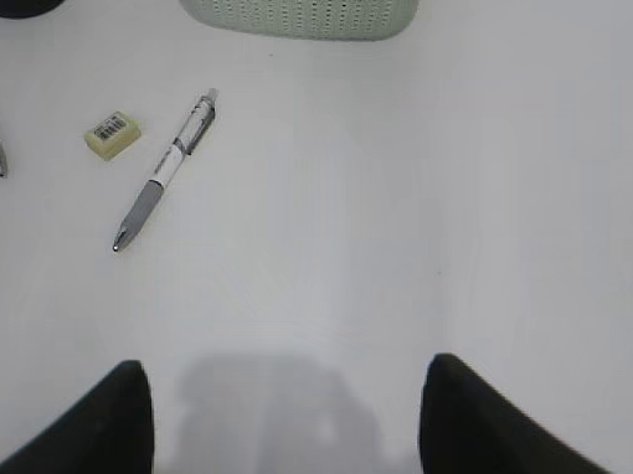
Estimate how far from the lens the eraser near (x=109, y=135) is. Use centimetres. 41.4 centimetres, roughly.
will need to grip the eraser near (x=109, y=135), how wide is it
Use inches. It measures about 0.9 inches.
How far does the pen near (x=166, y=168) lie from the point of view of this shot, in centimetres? About 40.5 centimetres.
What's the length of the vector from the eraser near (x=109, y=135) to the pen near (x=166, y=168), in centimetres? About 4.7 centimetres, straight-line.
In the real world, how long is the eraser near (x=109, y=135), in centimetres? I make the eraser near (x=109, y=135) about 3.6 centimetres.
